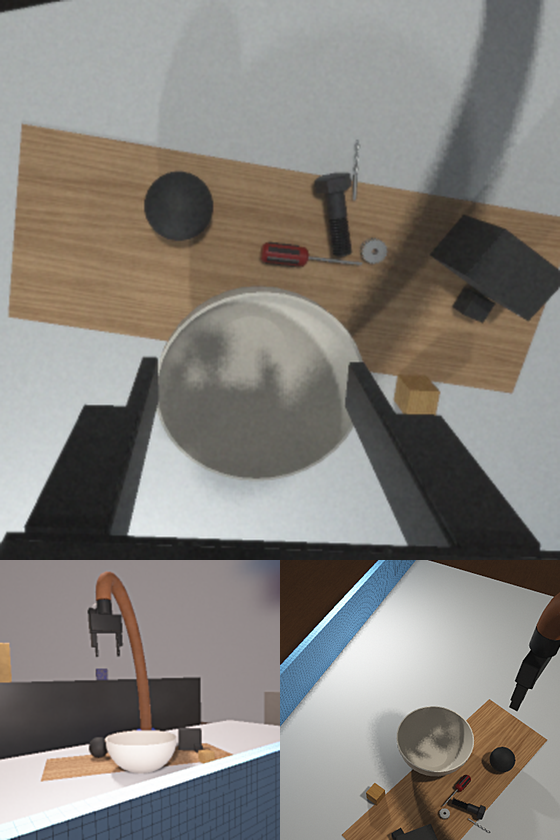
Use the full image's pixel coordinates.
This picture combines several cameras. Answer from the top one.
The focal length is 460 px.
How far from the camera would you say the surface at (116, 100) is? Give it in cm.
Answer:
The camera is 41.4 centimetres from the surface at (116, 100).
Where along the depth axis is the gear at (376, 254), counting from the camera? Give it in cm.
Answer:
Estimated at 49.9 centimetres.
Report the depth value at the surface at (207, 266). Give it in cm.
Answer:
48.2 centimetres or so.
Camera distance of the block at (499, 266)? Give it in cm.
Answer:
45.6 centimetres or so.
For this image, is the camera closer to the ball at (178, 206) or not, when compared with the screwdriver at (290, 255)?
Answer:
Yep
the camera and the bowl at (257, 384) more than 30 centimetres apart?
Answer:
Yep
